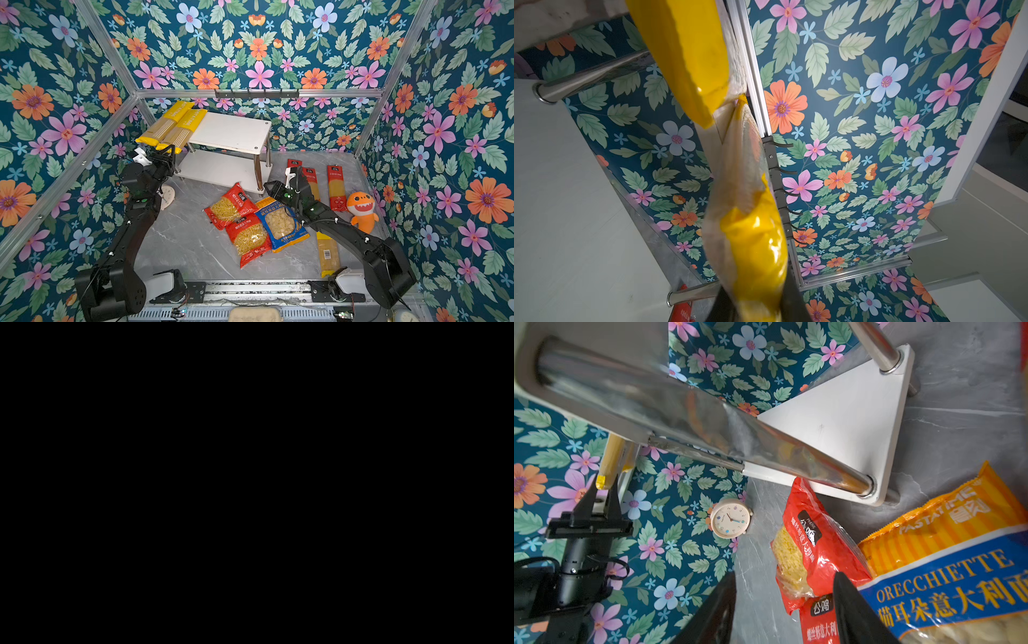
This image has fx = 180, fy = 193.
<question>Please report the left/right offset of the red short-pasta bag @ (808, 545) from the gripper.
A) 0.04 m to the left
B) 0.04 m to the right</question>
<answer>B</answer>
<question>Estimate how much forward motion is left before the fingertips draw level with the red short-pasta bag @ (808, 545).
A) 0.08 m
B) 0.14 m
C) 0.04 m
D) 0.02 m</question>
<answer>B</answer>
